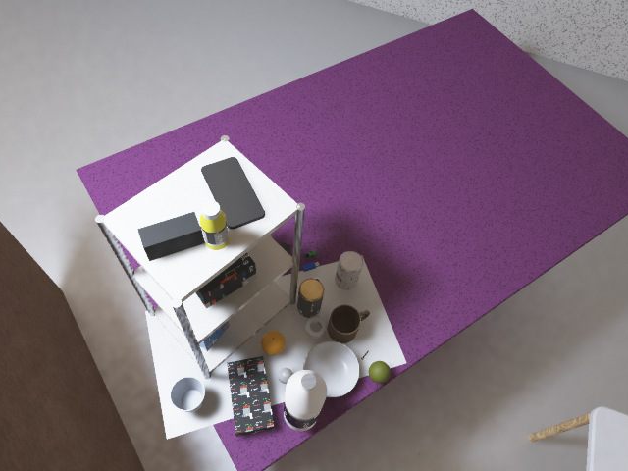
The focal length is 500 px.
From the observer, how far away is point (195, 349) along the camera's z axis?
1066 mm

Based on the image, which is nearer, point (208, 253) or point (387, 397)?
point (208, 253)

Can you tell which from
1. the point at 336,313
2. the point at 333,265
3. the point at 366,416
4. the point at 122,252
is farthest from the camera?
the point at 366,416

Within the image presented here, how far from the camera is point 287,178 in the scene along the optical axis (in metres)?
1.618

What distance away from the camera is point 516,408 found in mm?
1928

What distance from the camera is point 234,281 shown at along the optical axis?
109.2cm

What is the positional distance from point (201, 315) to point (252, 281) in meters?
0.138

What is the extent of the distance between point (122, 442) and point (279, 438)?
68.4cm

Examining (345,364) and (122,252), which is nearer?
(122,252)

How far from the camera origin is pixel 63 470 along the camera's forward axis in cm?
94.0

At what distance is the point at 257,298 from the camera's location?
4.528 ft

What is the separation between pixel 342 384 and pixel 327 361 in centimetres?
7.1

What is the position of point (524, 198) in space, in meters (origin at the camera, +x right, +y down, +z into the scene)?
(0.697, -0.122, 1.644)

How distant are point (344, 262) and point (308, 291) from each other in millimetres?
132

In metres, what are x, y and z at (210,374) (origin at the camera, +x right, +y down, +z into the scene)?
(-0.263, 0.353, 1.266)

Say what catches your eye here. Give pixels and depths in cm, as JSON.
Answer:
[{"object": "cup", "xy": [187, 393], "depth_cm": 125.0}, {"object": "mug", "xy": [344, 323], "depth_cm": 137.4}, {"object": "ball", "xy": [379, 372], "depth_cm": 126.0}]

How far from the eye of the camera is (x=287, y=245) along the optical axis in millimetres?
1454

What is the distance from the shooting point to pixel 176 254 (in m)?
0.914
